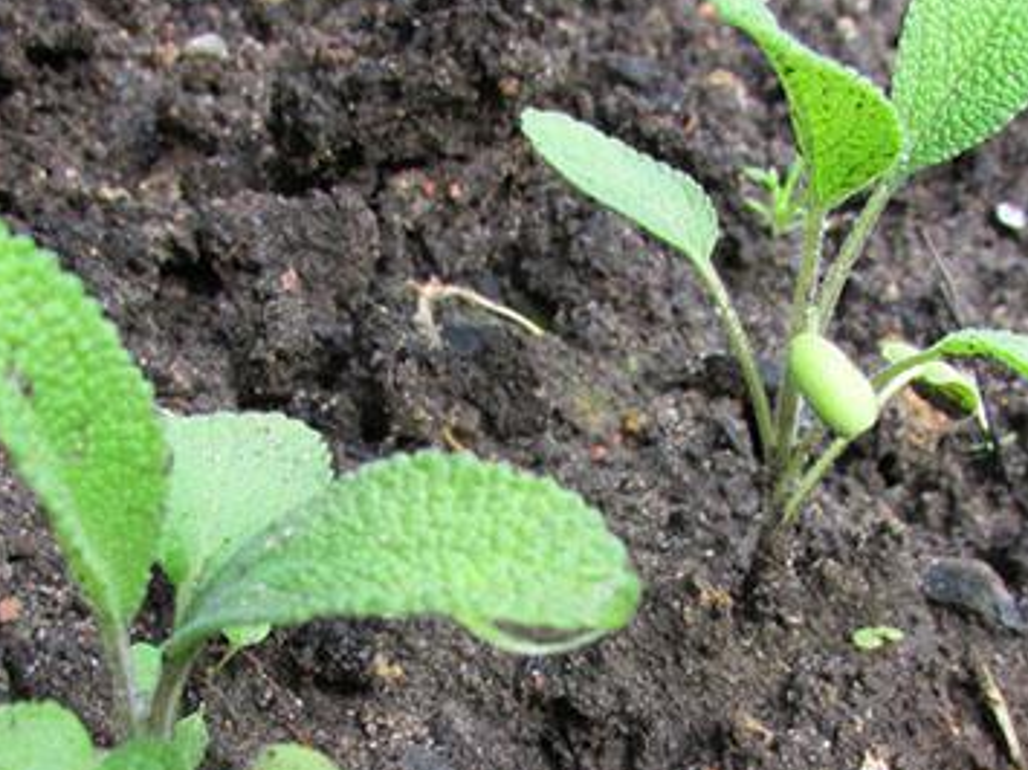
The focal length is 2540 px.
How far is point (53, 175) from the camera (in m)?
0.276
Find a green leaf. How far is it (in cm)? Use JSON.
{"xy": [435, 557], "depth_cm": 17.3}
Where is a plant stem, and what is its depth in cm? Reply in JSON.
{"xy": [739, 354], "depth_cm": 23.3}
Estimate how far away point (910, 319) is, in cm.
29.3
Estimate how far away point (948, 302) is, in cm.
29.6
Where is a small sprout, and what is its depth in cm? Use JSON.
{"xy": [241, 560], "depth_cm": 18.5}
